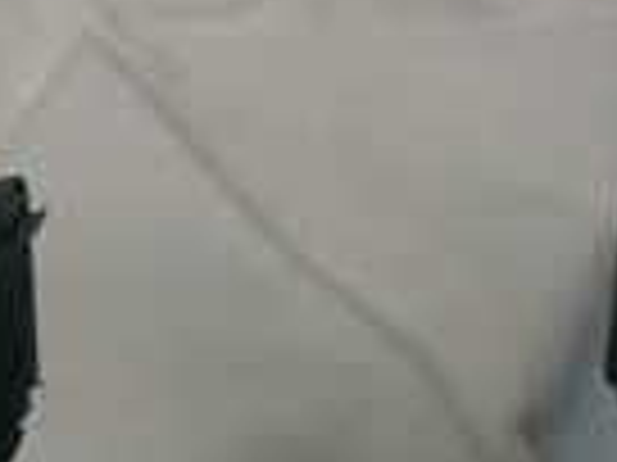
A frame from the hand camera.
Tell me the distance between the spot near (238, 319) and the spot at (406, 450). 3.9cm.
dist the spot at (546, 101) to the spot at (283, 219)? 5.8cm.
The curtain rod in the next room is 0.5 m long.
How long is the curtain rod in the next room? The curtain rod is 0.5 m long.
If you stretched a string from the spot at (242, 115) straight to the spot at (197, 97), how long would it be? 1.1cm.
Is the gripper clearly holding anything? No, it isn't clear that the gripper is holding anything, though pale material lies between the dark parts at the edges.
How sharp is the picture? Blurry and low in detail
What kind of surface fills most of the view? Pale, fabric-like material with folds
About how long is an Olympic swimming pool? 50 metres
